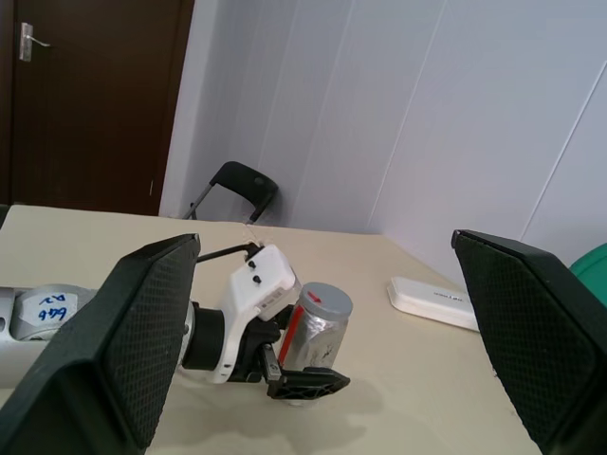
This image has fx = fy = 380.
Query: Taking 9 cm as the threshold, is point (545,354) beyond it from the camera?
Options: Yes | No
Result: No
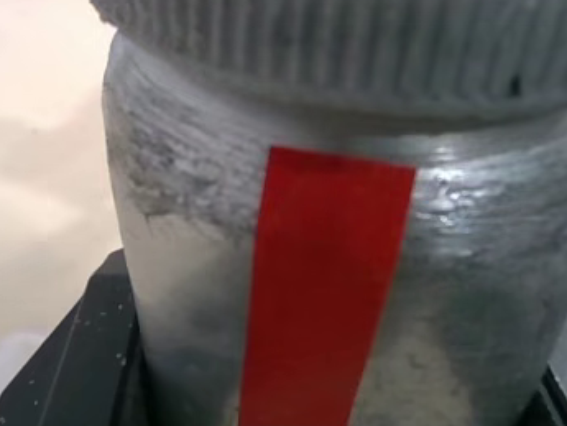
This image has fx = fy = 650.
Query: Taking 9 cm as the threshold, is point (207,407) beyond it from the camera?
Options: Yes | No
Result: No
